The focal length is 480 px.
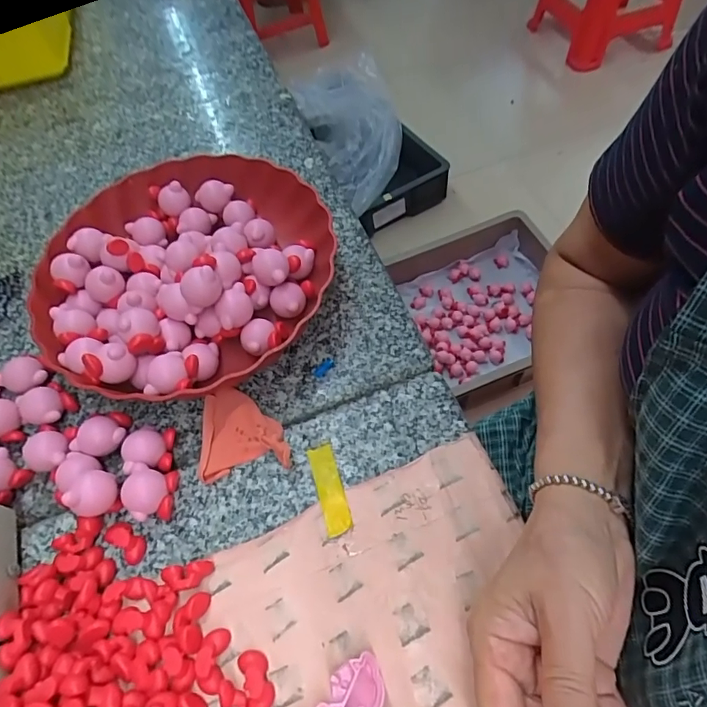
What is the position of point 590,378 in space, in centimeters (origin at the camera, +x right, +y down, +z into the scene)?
(15.2, 1.6, 30.7)

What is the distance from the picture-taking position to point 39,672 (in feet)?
0.886

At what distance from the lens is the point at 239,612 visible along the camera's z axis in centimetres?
29.0

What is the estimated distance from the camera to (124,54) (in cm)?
70.0

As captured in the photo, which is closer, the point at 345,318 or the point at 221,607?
the point at 221,607

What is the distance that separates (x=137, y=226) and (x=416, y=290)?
3.109 feet

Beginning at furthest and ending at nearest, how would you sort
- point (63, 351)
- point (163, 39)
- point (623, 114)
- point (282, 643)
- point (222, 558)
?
point (623, 114) > point (163, 39) > point (63, 351) > point (222, 558) > point (282, 643)

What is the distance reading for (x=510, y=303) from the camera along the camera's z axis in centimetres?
126.9

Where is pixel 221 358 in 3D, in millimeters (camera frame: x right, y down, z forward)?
(-107, 4, 388)

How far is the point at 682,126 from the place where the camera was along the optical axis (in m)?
0.224

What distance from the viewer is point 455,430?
340 millimetres

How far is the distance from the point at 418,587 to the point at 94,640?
19.2 cm

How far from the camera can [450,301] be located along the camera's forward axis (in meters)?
1.284

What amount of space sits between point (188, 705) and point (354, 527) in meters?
0.129

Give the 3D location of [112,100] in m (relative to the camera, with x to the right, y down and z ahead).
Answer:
(-0.320, -0.335, 0.635)

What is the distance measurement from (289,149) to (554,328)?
0.361 meters

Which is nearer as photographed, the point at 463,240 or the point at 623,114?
the point at 463,240

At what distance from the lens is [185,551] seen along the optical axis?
317 millimetres

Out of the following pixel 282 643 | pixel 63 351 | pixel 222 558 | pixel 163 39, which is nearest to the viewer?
pixel 282 643

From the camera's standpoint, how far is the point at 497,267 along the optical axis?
1.337 meters

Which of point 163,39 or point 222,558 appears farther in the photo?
point 163,39

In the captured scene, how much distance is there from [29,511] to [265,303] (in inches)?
9.13

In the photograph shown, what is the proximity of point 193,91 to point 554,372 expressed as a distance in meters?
0.581
